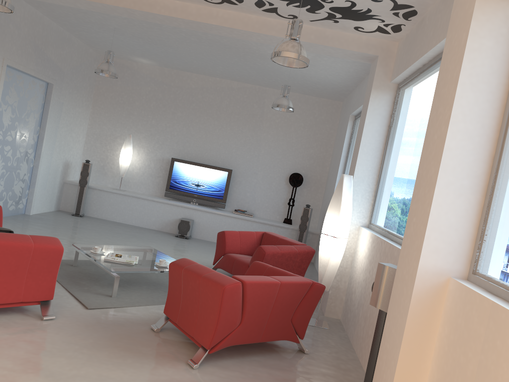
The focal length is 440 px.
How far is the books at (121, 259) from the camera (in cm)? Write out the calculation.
Edges: (104, 256), (138, 260)
Actual size ≈ 39.5 cm
Size in the image = √((138 − 104)² + (260 − 256)²) = 34 px
Distance from the camera = focal length × actual size ÷ size in the image = 440 × 39.5 ÷ 34 = 511.2 cm
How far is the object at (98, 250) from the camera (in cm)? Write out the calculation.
Edges: (90, 250), (104, 252)
Actual size ≈ 16.9 cm
Size in the image = √((104 − 90)² + (252 − 250)²) = 14 px
Distance from the camera = focal length × actual size ÷ size in the image = 440 × 16.9 ÷ 14 = 531.1 cm
